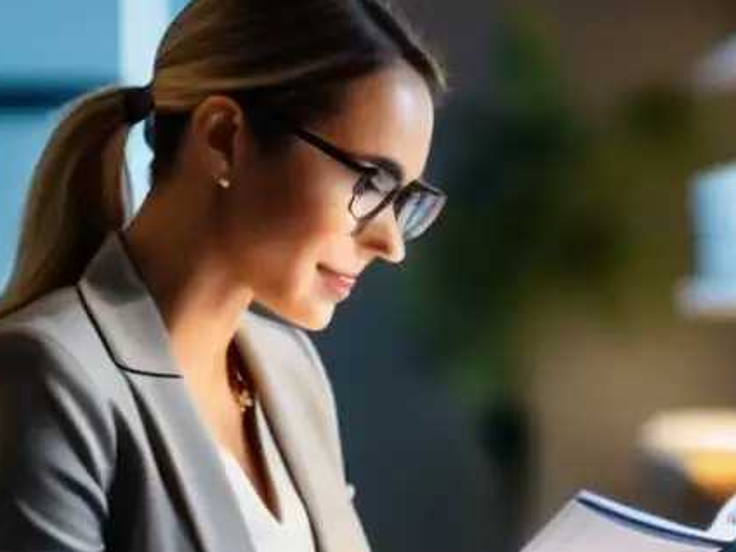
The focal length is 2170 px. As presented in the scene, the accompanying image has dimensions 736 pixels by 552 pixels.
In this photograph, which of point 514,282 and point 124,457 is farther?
point 514,282

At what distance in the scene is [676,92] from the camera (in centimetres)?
534

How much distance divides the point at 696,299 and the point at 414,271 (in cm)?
105

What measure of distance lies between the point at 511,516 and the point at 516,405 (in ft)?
0.90

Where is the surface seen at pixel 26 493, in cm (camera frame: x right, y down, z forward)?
(-24, 16, 156)

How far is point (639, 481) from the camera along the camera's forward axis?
4603mm

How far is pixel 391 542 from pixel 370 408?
1.13ft

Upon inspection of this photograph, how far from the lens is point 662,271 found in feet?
17.3

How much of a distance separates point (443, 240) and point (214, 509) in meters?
3.61

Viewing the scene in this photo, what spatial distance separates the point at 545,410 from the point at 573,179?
1.90ft

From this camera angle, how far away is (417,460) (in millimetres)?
5455

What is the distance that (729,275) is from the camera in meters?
4.10

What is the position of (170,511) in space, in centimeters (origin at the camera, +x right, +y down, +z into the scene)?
(-15, 18, 168)

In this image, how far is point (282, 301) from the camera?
1881 mm

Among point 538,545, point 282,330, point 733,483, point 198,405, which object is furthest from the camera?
point 733,483

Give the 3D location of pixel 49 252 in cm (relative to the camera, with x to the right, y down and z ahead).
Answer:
(-27, -2, 186)

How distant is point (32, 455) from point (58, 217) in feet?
1.12

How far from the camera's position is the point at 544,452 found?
533 cm

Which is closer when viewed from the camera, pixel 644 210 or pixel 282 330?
pixel 282 330

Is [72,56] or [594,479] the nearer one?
[594,479]

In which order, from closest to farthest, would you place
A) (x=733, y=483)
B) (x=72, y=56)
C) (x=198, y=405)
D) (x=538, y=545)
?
(x=538, y=545) < (x=198, y=405) < (x=733, y=483) < (x=72, y=56)

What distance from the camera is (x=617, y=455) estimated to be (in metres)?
5.35

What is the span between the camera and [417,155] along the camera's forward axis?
6.25 feet
